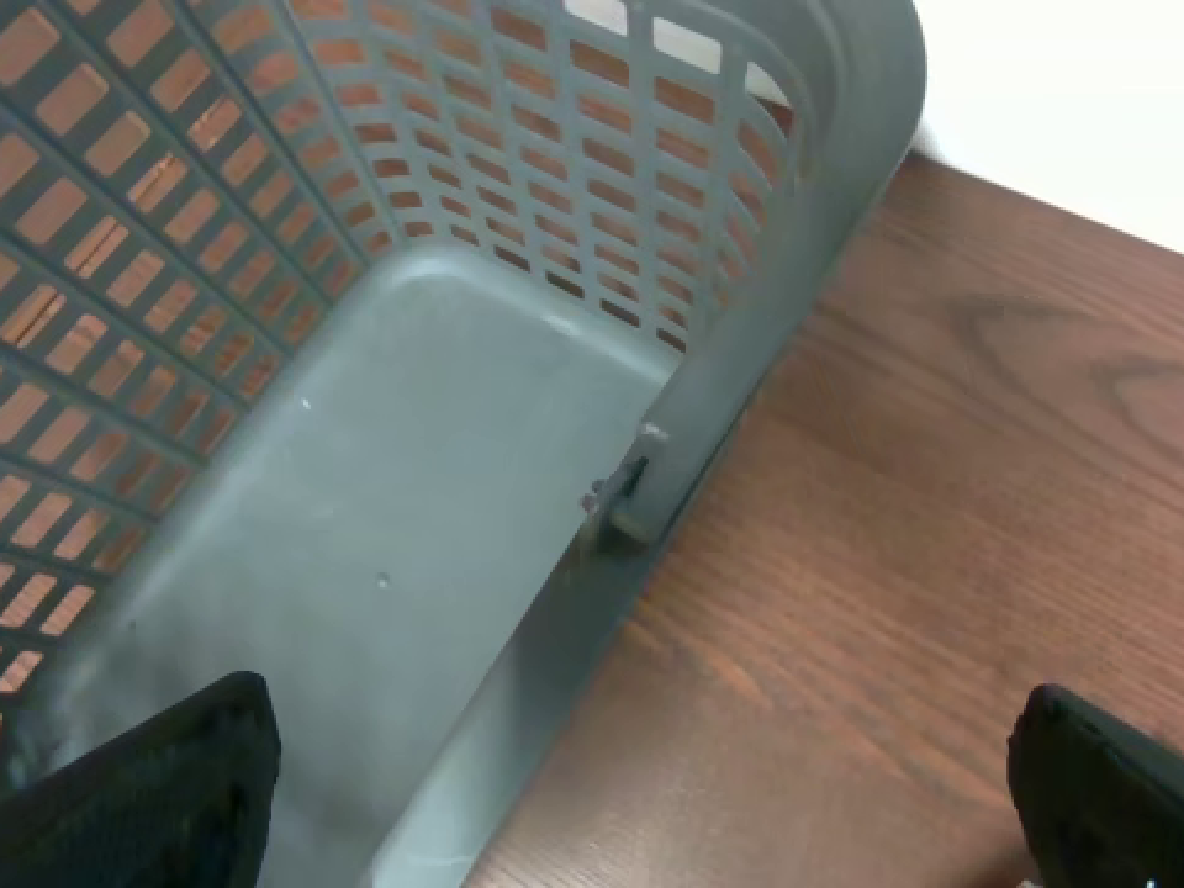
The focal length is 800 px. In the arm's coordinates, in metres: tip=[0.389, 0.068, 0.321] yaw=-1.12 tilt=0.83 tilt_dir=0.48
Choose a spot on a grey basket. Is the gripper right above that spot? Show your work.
Grey basket: pixel (420, 238)
Where the gripper would land: (669, 750)
Gap right in the image ≈ -0.142 m
Gap up in the image ≈ 0.273 m
Image right, in the arm's axes = (cos(yaw), sin(yaw)) = (cos(-1.12), sin(-1.12)) = (0.436, -0.900)
Image up, in the arm's axes = (-sin(yaw), cos(yaw)) = (0.900, 0.436)
Move = gap right × image right + gap up × image up = -0.142 × (0.436, -0.900) + 0.273 × (0.900, 0.436) = (0.184, 0.247) m
Target = tip + move = (0.389, 0.068) + (0.184, 0.247) = (0.573, 0.315) m
Length of the move = √(0.184² + 0.247²) = 0.308 m
Lined up (within 0.02 m)? 0.308 ≥ 0.02, so no
